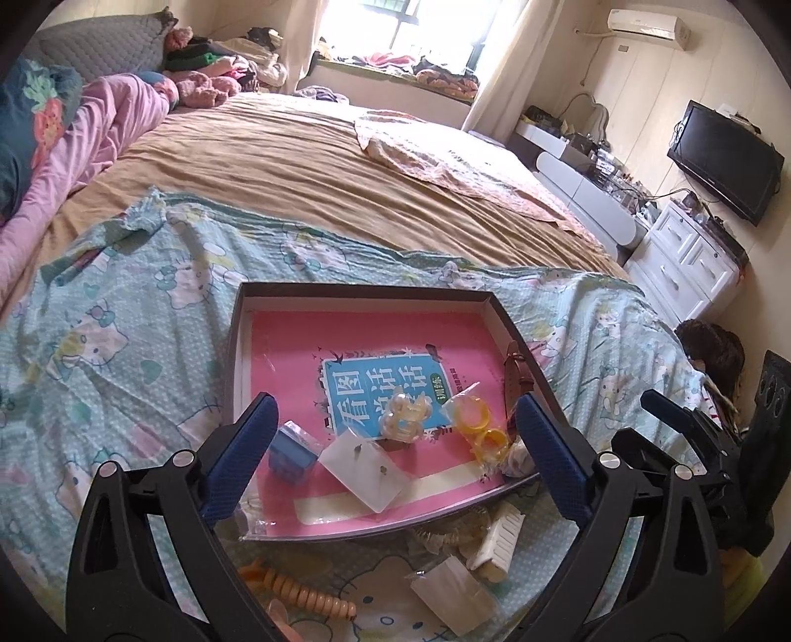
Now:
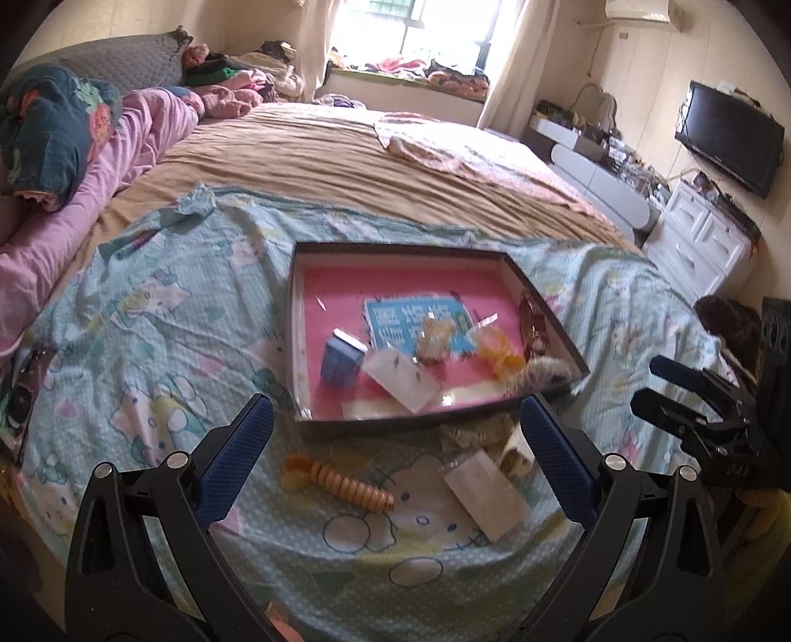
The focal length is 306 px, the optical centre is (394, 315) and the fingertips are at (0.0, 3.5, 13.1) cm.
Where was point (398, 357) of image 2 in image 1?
[359, 446]
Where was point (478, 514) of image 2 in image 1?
[445, 615]
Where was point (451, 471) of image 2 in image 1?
[417, 579]
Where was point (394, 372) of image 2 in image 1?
[354, 465]
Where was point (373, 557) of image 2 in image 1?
out of view
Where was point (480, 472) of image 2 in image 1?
[449, 579]
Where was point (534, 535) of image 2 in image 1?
[503, 626]
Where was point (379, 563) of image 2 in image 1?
out of view
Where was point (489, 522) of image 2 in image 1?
[456, 622]
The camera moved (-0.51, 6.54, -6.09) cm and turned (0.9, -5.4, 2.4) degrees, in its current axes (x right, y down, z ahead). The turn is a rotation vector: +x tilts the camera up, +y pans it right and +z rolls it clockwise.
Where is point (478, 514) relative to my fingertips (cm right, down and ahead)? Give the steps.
In image 1: (445, 615)
Lens distortion: too large to triangulate
Estimated depth ≈ 18.6 cm
Right of the camera ≈ 6.2 cm
Down from the camera ≈ 14.9 cm
Offset = (right, down, depth) - fingertips = (6.2, 14.9, 18.6) - (0.0, 3.5, 13.1) = (6.2, 11.4, 5.5) cm
Is that point where the fingertips would close? no
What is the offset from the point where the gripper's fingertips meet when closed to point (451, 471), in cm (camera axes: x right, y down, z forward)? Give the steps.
In image 1: (417, 579)
Lens distortion: too large to triangulate
Estimated depth ≈ 20.5 cm
Right of the camera ≈ 4.2 cm
Down from the camera ≈ 11.8 cm
Offset = (right, down, depth) - fingertips = (4.2, 11.8, 20.5) - (0.0, 3.5, 13.1) = (4.2, 8.3, 7.4) cm
Is that point where the fingertips would close? no
